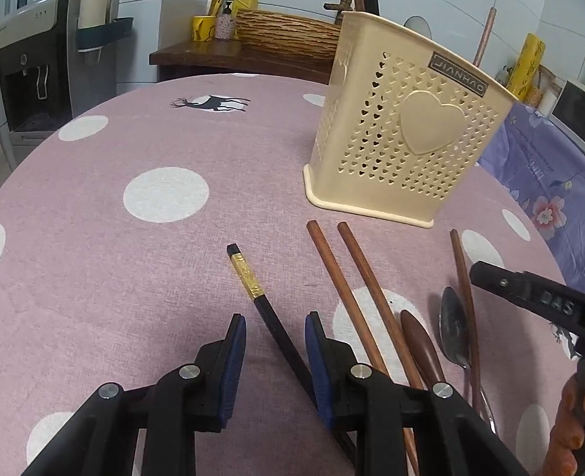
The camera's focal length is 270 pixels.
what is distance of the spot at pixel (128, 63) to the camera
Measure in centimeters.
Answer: 63 centimeters
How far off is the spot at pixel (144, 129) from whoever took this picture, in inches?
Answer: 10 inches
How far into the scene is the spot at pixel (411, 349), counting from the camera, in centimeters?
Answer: 15 centimeters
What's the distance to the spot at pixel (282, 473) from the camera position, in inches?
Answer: 4 inches
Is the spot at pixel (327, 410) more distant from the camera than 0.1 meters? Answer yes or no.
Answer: No
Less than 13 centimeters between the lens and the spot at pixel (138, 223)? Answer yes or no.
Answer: No
